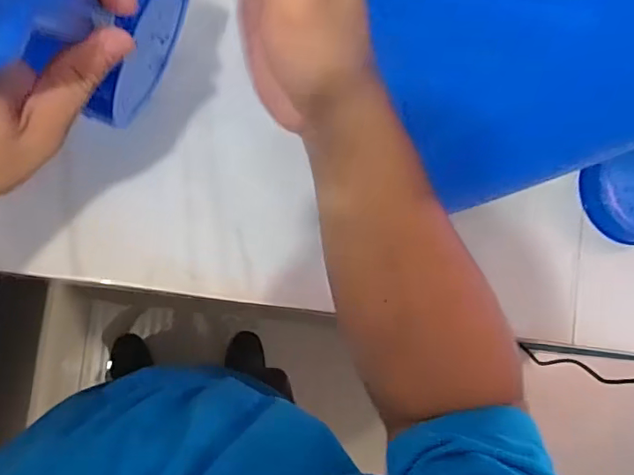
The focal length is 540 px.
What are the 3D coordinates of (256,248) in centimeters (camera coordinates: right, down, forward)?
(-5.9, 1.0, 51.8)

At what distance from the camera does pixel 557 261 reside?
59.5 centimetres

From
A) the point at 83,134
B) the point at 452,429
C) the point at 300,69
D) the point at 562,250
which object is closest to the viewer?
the point at 300,69

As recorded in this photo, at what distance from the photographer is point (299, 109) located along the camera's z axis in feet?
0.955

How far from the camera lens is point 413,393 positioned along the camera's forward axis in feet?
1.115

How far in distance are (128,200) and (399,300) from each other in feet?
0.973

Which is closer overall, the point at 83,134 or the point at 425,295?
the point at 425,295

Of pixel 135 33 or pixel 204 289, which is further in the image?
pixel 204 289

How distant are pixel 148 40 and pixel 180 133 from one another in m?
0.163

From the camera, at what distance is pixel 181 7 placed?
1.283ft

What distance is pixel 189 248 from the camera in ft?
1.684

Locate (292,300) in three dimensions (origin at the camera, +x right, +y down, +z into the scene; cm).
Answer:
(-2.4, 6.0, 51.3)

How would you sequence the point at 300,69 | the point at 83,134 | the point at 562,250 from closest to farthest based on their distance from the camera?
the point at 300,69 → the point at 83,134 → the point at 562,250

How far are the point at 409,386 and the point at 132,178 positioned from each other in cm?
31.9

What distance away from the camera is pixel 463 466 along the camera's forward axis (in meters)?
0.287

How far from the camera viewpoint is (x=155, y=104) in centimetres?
50.1

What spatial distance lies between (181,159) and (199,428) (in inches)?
10.05

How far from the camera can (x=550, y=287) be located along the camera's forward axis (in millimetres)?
598

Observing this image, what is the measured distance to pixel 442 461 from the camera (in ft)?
0.956

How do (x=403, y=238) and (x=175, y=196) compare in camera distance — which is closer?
(x=403, y=238)

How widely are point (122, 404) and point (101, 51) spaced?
287mm

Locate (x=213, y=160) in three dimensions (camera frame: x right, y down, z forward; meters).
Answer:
(-0.099, -0.073, 0.517)

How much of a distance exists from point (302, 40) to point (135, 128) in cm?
29.7
